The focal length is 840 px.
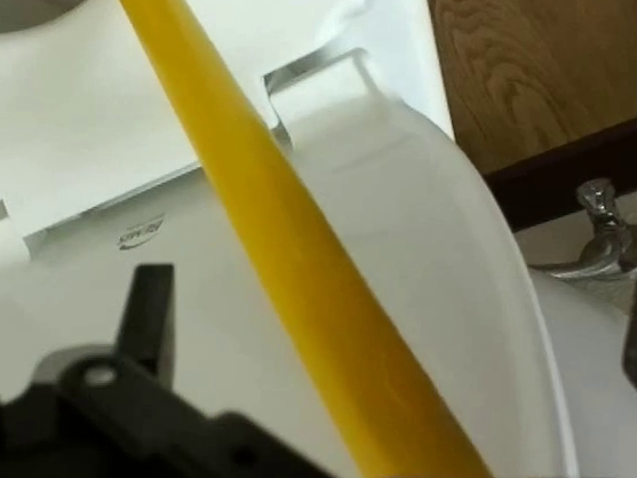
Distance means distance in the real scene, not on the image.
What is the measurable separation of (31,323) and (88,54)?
12.8 centimetres

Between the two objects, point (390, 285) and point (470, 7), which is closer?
point (390, 285)

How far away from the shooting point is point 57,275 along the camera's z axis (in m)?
0.404

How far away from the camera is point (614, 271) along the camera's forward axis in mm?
644

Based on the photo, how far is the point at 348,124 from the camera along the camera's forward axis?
33.7cm

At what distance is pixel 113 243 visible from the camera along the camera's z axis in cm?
40.1

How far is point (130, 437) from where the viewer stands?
0.099 meters

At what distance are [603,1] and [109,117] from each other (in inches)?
18.54

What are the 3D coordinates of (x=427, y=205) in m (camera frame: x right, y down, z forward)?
(0.033, -0.011, 0.263)

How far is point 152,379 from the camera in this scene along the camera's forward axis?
4.56 inches

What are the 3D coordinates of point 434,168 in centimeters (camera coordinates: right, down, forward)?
(3.7, -2.3, 27.3)

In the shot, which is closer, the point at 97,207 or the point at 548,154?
the point at 97,207

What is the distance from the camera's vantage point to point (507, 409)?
195mm

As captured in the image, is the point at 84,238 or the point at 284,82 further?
the point at 84,238

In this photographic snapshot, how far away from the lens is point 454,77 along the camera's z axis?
2.465 feet

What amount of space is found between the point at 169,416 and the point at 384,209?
0.601ft

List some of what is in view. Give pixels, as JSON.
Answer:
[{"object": "yellow handle", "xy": [230, 151]}]

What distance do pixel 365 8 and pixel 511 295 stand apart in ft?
0.570
